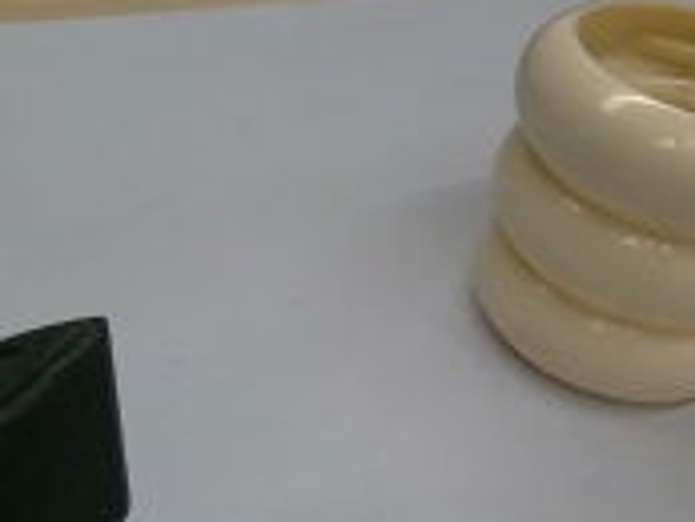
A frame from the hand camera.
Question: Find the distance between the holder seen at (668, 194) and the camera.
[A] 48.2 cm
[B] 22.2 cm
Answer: [B]

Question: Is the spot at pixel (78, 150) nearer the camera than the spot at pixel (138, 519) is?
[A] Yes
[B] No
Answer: [B]

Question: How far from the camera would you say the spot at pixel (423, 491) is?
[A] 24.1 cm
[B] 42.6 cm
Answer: [A]

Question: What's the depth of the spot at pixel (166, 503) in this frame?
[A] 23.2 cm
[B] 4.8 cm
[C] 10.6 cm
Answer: [A]

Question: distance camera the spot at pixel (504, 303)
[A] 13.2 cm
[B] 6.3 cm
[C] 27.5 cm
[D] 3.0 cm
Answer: [C]

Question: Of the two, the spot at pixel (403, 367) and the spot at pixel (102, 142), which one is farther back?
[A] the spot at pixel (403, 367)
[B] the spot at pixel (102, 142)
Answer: [B]

